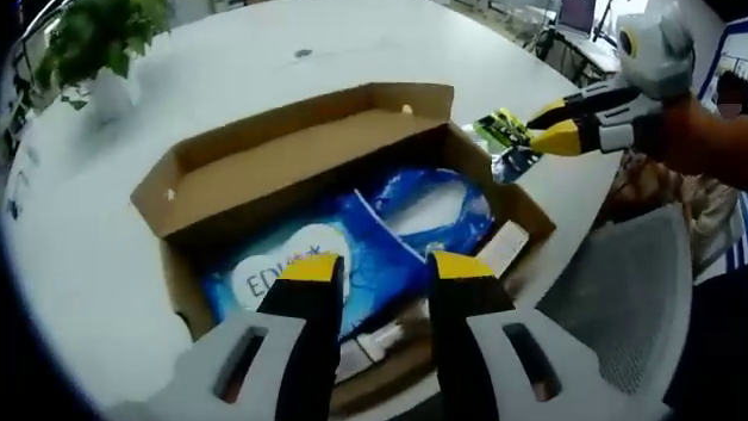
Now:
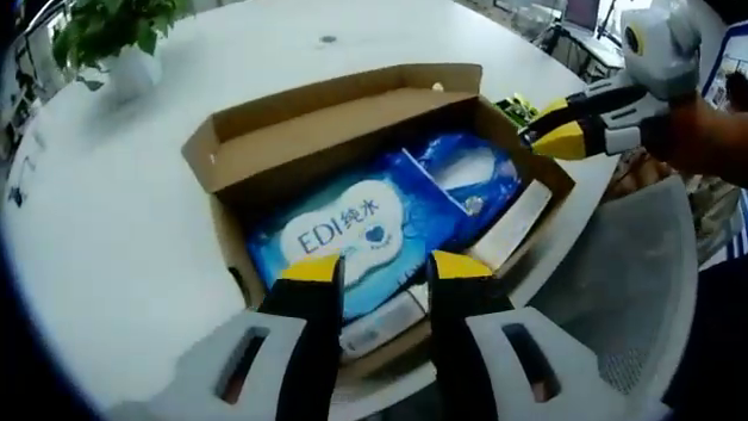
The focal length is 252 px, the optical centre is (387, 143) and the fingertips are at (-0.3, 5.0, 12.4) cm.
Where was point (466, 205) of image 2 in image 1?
[424, 252]
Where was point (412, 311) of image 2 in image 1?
[360, 359]
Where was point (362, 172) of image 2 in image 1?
[310, 215]
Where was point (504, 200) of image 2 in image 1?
[474, 242]
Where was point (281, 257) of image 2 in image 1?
[233, 296]
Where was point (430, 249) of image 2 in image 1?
[379, 301]
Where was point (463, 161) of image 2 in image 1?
[429, 198]
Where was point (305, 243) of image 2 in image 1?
[253, 286]
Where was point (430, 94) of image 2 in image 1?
[398, 119]
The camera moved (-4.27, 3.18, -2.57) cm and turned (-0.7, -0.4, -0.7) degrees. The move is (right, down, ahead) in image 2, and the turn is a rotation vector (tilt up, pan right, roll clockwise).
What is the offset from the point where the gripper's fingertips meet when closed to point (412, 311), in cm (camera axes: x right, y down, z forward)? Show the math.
In image 1: (360, 359)
Lens distortion: too large to triangulate
Estimated depth: about 16.7 cm
Right of the camera: about 2.0 cm
Down from the camera: about 13.4 cm
Offset = (right, down, depth) - fingertips = (2.0, 13.4, 16.7) - (-0.3, 5.0, 12.4) = (2.3, 8.4, 4.3) cm
Would closing now pinch that exact spot? no
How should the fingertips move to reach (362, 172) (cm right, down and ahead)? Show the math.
In image 1: (310, 215)
Lens distortion: too large to triangulate
Estimated depth: about 23.3 cm
Right of the camera = (x - centre x) * depth / focal length = (362 - 387) * 23.3 / 252 = -2.3 cm
Down from the camera = (y - centre y) * depth / focal length = (172 - 143) * 23.3 / 252 = 2.7 cm
Offset = (right, down, depth) - fingertips = (-2.3, 2.7, 23.3) - (-0.3, 5.0, 12.4) = (-2.0, -2.3, 10.9) cm
Would closing now pinch that exact spot? no
